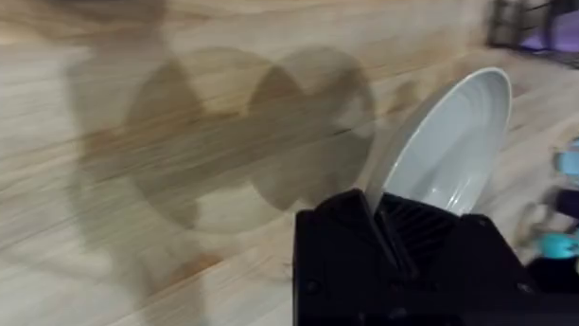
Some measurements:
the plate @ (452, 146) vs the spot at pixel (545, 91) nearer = the plate @ (452, 146)
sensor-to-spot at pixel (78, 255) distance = 0.281m
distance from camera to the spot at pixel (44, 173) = 0.256m
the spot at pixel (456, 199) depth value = 0.246m
